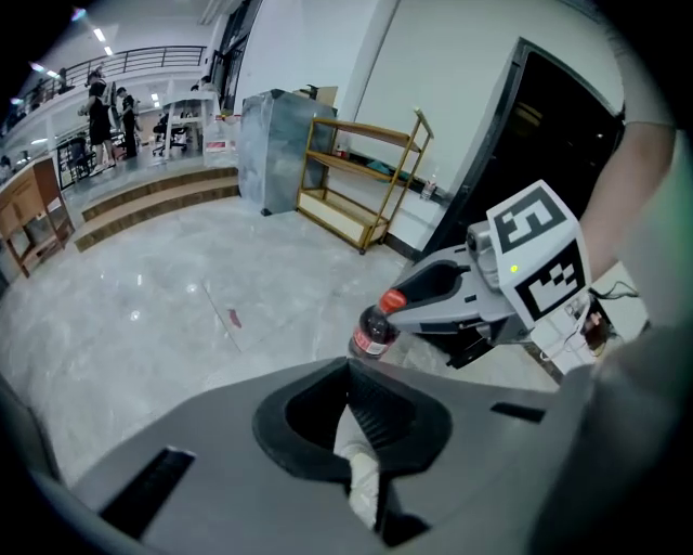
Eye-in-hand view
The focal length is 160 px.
Work out how far the bottle at <375, 333> is from the camera's viewpoint. Answer: 7.6 in
Depth reading at the spot at pixel <306, 163>? Answer: 40.7 in
Need depth of the spot at pixel <313, 298> from the camera. Answer: 26.4 in
How far back from the lens is the spot at pixel <364, 343>? Answer: 8.0 in
What is the depth value of the spot at pixel <230, 205>? Answer: 42.8 in
how far the spot at pixel <364, 343> from the bottle at <375, 333> Answer: 0.9 in
The spot at pixel <313, 298> from the spot at pixel <378, 265>, distance? Answer: 19.2 in
